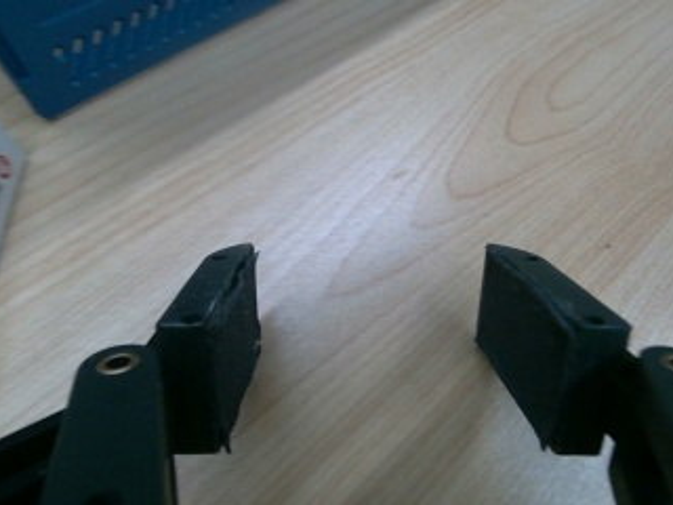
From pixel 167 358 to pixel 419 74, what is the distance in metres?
0.13

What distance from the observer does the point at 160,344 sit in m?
0.07

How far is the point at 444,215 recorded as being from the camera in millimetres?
127

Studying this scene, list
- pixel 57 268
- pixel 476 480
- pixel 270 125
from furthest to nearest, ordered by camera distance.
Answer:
1. pixel 270 125
2. pixel 57 268
3. pixel 476 480

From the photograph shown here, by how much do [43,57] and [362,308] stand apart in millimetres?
115

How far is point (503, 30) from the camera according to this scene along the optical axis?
167mm

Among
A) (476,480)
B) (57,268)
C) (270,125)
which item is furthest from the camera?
(270,125)

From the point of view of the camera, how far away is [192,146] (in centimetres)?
13.8

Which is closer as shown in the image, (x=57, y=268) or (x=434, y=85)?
(x=57, y=268)

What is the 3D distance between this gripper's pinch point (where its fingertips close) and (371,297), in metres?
0.004

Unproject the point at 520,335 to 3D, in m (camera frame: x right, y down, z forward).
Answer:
(0.032, 0.014, 0.079)

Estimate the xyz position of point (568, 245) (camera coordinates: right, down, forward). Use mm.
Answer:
(62, -2, 123)

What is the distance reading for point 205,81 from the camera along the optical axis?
0.498 ft

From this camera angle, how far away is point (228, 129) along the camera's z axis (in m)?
0.14

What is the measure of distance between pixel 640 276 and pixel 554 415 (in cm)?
6.8

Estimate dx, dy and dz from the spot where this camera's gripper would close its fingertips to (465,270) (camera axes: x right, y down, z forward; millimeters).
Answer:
(27, -3, 5)

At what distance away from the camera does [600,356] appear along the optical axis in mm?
67

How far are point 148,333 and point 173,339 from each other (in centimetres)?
4.9

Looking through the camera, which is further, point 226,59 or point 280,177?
point 226,59

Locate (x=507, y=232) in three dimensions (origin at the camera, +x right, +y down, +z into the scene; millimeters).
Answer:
(46, -5, 125)

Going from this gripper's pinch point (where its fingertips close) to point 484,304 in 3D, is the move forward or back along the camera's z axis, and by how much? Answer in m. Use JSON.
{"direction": "back", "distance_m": 0.022}

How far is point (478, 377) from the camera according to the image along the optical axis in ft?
0.35

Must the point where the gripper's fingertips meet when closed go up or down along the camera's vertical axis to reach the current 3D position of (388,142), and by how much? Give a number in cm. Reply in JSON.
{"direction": "up", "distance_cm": 4.1}

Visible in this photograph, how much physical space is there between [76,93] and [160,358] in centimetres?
11.4

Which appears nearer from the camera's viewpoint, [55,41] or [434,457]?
[434,457]

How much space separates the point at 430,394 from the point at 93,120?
0.13m

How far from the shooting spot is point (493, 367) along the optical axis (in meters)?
0.11
